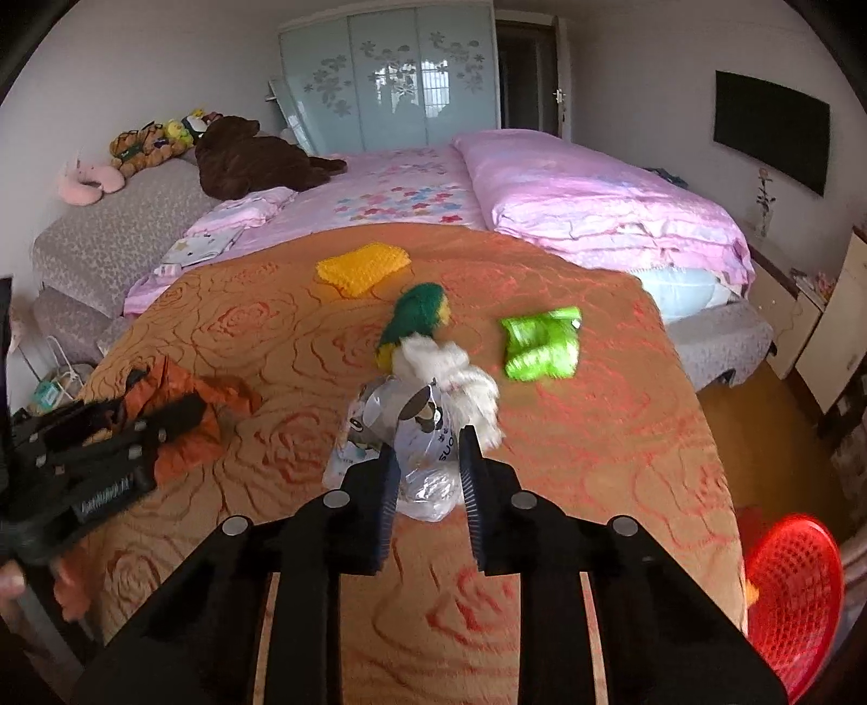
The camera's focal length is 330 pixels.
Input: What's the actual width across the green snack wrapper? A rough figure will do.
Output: 50 mm
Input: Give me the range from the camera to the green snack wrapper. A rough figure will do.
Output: 218 mm
